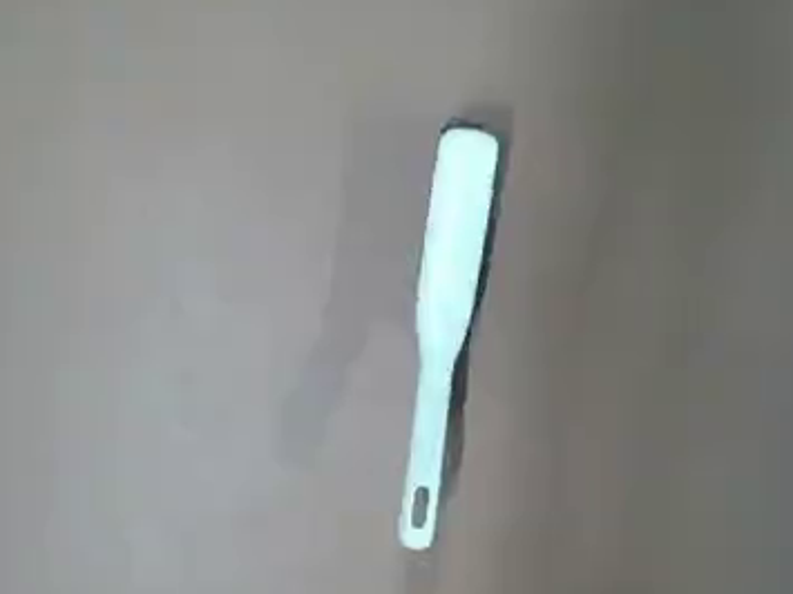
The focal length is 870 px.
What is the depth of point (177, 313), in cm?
62.9
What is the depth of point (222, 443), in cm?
65.0
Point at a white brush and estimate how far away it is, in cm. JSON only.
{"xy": [467, 159], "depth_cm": 55.6}
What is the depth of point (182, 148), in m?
0.60
